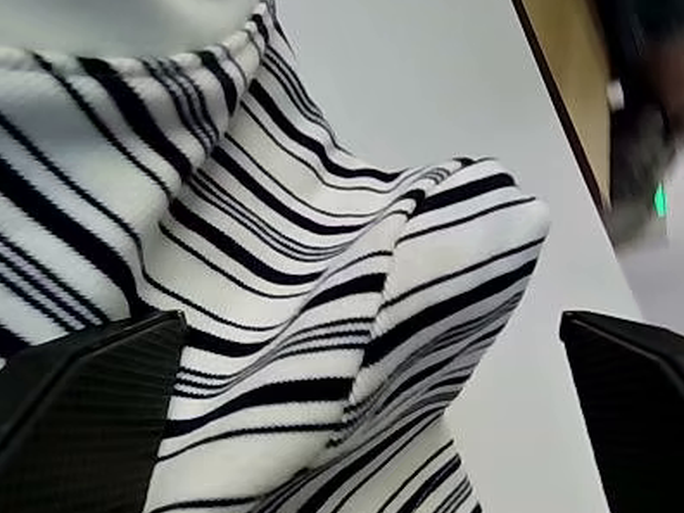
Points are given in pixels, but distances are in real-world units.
A straight line from the spot at pixel column 297, row 166 to the spot at pixel column 173, row 353 would be 6 centimetres long.
The spot at pixel column 310, row 125 lies at roughly 15 centimetres from the camera.
Measured from the camera, the spot at pixel column 297, row 166 sits behind the spot at pixel column 173, row 353 by 5 centimetres.
The spot at pixel column 125, row 477 lies at roughly 8 centimetres from the camera.
Checking the spot at pixel column 208, row 349 against the spot at pixel column 69, row 344, the one with less depth is the spot at pixel column 69, row 344.
The direct distance between the spot at pixel column 208, row 349 and the spot at pixel column 69, row 344 works out to 4 centimetres.
From where the picture was taken, the spot at pixel column 208, row 87 is about 11 centimetres away.
The estimated distance from the spot at pixel column 208, row 87 to the spot at pixel column 125, row 477 is 8 centimetres.
